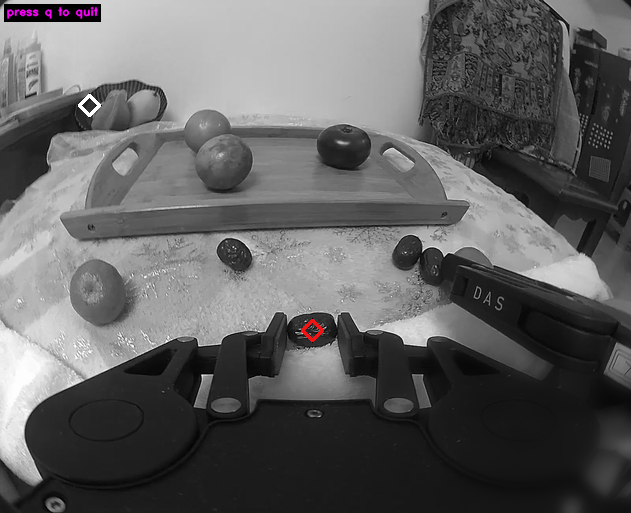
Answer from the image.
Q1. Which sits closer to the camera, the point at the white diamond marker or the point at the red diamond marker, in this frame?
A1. the point at the red diamond marker

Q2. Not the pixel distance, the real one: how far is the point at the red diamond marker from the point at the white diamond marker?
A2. around 69.5 centimeters

